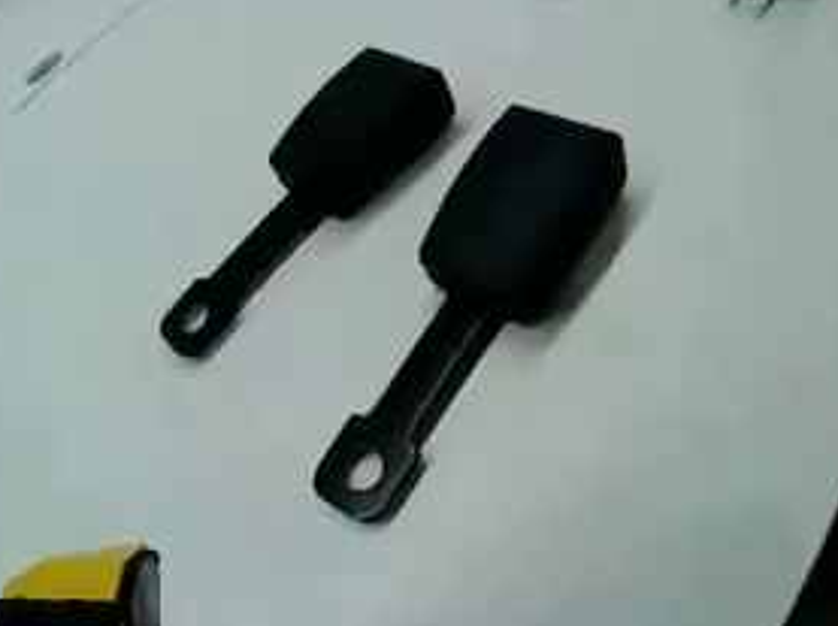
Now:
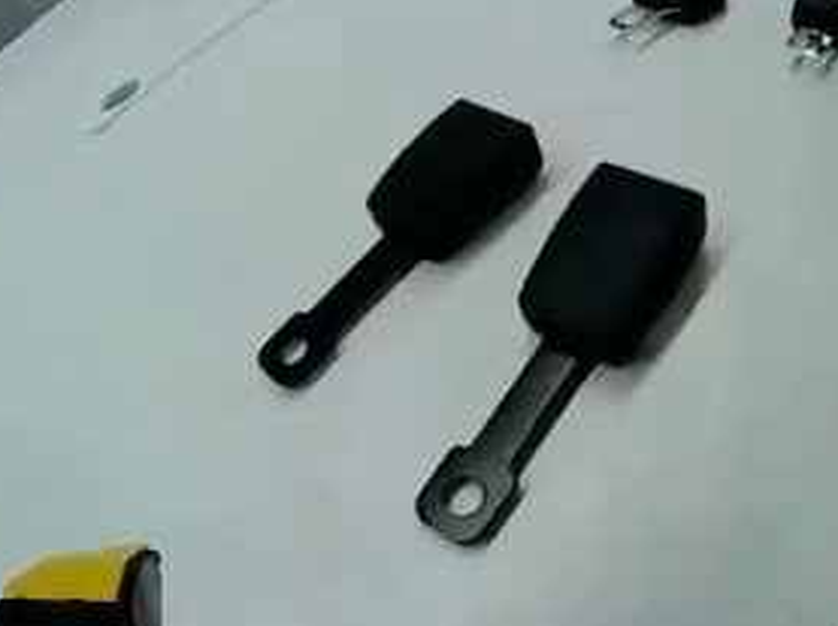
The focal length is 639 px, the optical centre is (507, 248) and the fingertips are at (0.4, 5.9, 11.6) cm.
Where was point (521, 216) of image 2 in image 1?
[431, 166]
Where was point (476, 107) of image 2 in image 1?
[385, 54]
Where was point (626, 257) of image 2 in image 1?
[537, 206]
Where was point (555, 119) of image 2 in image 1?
[468, 69]
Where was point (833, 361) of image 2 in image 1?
[768, 316]
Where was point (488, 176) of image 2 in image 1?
[395, 126]
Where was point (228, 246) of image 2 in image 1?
[139, 213]
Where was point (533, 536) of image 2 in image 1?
[439, 512]
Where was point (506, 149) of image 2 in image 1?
[414, 96]
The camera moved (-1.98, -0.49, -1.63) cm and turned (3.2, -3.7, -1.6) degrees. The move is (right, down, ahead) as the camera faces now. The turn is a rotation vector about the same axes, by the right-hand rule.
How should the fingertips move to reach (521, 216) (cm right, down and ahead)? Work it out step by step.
In image 1: (431, 166)
Lens distortion: small
With the camera's turn undone = (431, 166) rotated by (-3.2, 3.7, 1.6) degrees = (475, 201)
Disparity in x = 475 - 521 = -46 px
Pixels from centre = 475 - 507 = -32 px
Depth = (focal length · move right - pixels from centre · move ahead) / disparity = (639 · (-1.98) - (-32) · (-1.63)) / (-46) = (-1265.22 - 52.16) / (-46) = -1317.38 / (-46) = 28.6 cm
Right of the camera = (x - centre x) · depth / focal length = (521 - 507) · 28.6 / 639 = 0.6 cm
Down from the camera = (y - centre y) · depth / focal length = (216 - 248) · 28.6 / 639 = -1.4 cm
From the fingertips = (right, down, depth) - fingertips = (0.6, -1.4, 28.6) - (0.4, 5.9, 11.6) = (0.2, -7.3, 17.0) cm
Between the fingers? no
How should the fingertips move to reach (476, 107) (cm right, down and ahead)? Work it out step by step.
In image 1: (385, 54)
Lens distortion: too large to triangulate
Estimated depth ≈ 28.7 cm
Right of the camera = (x - centre x) · depth / focal length = (476 - 507) · 28.7 / 639 = -1.4 cm
Down from the camera = (y - centre y) · depth / focal length = (107 - 248) · 28.7 / 639 = -6.3 cm
From the fingertips = (right, down, depth) - fingertips = (-1.4, -6.3, 28.7) - (0.4, 5.9, 11.6) = (-1.8, -12.2, 17.1) cm
Between the fingers? no
